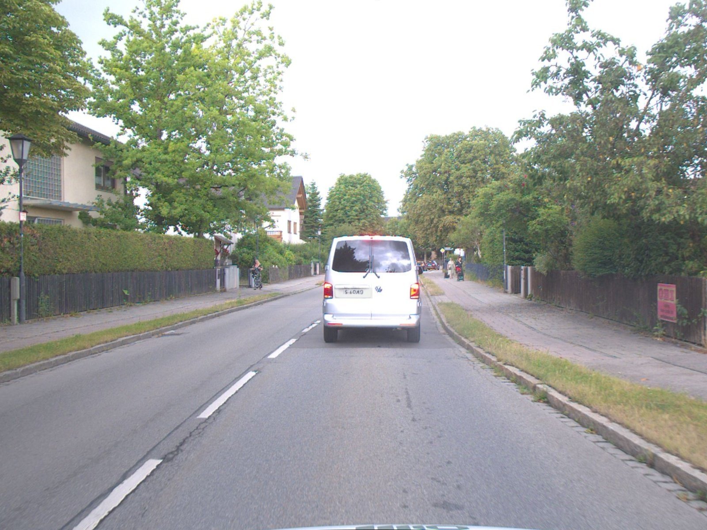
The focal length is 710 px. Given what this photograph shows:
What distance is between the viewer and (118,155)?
2920cm

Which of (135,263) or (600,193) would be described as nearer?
(600,193)

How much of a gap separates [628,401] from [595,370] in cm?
157

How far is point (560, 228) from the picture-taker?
19.5 meters

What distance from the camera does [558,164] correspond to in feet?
39.6

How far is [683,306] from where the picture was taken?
36.0 ft

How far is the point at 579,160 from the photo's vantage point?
41.0 ft

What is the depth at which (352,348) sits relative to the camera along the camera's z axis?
12.6m

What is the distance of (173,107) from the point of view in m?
29.2

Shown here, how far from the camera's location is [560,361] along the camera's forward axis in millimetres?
9570

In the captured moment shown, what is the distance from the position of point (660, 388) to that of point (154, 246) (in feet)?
67.5

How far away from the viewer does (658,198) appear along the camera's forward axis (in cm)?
1079

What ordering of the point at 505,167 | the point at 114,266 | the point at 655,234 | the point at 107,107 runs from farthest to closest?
1. the point at 505,167
2. the point at 107,107
3. the point at 114,266
4. the point at 655,234

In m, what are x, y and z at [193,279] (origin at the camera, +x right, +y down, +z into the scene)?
(-6.64, 0.57, 29.89)

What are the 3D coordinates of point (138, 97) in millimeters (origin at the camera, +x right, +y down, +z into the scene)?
(-9576, -7115, 32105)

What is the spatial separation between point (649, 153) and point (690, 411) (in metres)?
4.96

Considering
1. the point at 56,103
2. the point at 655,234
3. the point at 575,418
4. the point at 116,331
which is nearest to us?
the point at 575,418

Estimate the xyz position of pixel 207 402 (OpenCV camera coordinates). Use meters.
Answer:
(-1.59, 1.43, 7.85)

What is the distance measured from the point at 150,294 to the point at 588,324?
14913mm

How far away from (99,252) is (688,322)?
15930mm

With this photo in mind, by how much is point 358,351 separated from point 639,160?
17.7 feet

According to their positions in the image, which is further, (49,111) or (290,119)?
(290,119)

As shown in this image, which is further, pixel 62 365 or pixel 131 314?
pixel 131 314
